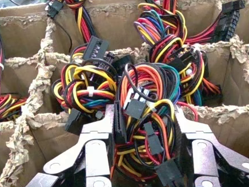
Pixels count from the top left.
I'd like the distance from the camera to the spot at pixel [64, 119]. approximately 7.1 inches
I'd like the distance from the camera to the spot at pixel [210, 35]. approximately 10.4 inches
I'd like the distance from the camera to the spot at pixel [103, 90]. approximately 6.8 inches
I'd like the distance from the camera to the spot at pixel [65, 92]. approximately 6.9 inches
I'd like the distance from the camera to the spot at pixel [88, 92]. approximately 6.7 inches
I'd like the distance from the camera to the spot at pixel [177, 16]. approximately 10.2 inches
